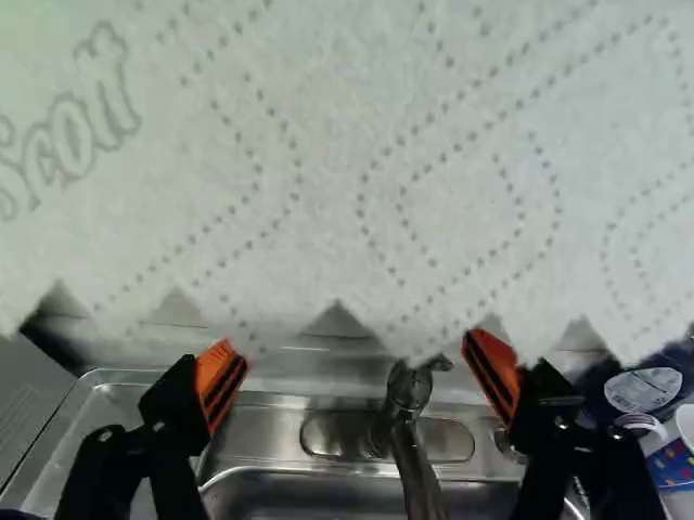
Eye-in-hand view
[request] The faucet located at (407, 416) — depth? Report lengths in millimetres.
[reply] Its depth is about 281 mm.
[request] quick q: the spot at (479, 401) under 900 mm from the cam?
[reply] yep
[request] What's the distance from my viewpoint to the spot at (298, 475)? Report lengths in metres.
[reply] The camera is 0.356 m from the spot at (298, 475).
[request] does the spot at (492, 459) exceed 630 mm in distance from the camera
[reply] nope
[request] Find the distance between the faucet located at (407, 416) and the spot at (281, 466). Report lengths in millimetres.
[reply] Somewhere around 210 mm.
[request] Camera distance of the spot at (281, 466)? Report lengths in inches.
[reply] Its depth is about 14.1 in.
